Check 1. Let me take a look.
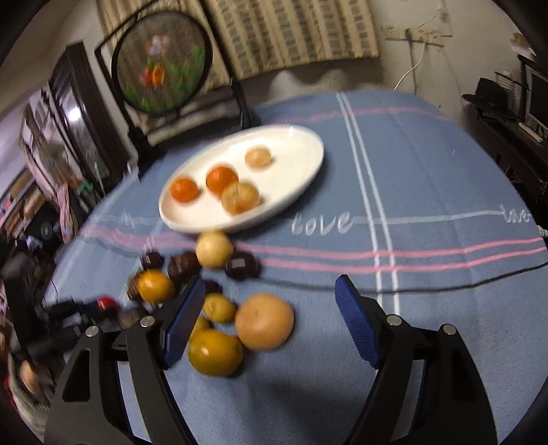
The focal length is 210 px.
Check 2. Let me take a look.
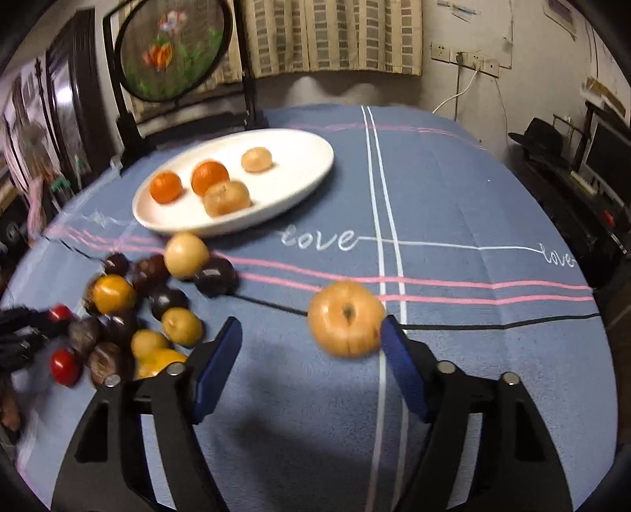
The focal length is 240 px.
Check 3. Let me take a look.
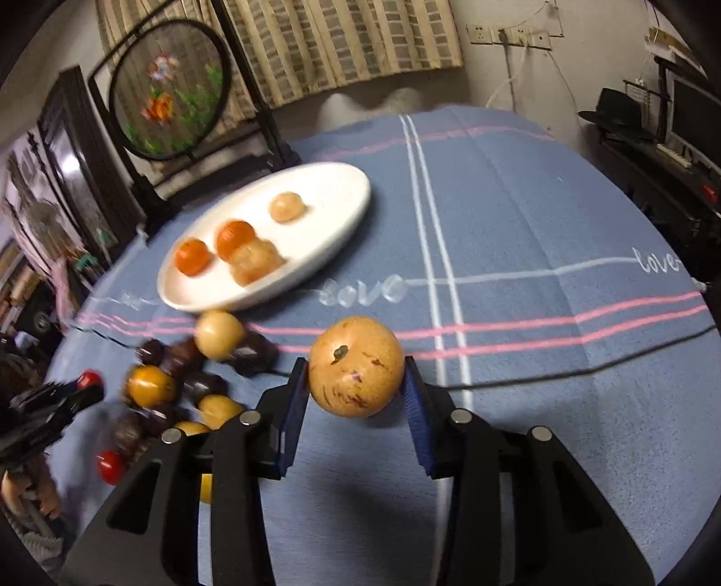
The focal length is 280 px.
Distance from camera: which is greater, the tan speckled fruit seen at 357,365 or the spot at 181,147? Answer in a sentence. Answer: The spot at 181,147 is further away.
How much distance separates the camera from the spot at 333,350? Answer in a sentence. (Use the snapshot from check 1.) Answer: The depth is 12.4 centimetres.
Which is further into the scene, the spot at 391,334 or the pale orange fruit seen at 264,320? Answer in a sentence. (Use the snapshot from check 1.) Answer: My answer is the pale orange fruit seen at 264,320.
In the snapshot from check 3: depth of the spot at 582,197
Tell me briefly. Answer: 18.9 centimetres or so.
